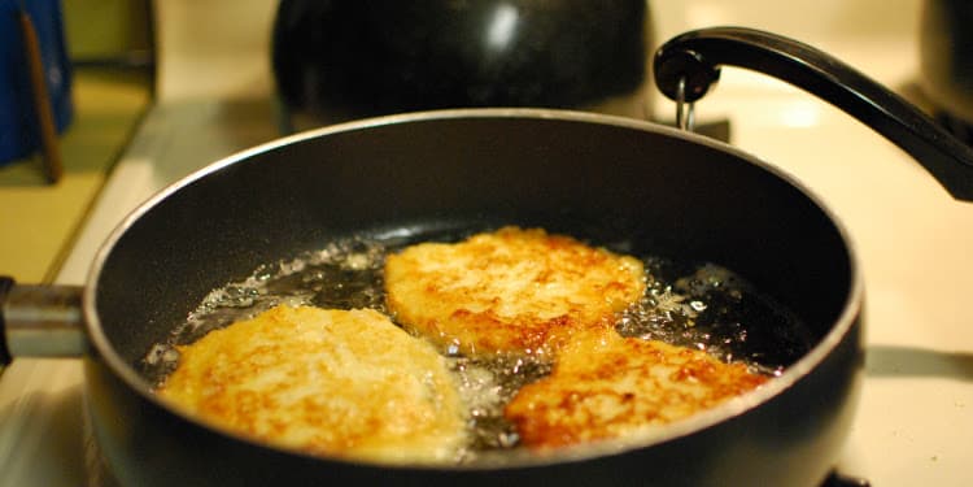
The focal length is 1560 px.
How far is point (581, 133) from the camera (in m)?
0.71
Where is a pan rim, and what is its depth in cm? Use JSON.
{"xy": [516, 459], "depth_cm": 46.1}
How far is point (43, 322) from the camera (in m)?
0.54
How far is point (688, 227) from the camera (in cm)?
70.7
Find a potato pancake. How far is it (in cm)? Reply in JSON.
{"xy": [324, 386], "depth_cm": 58.4}
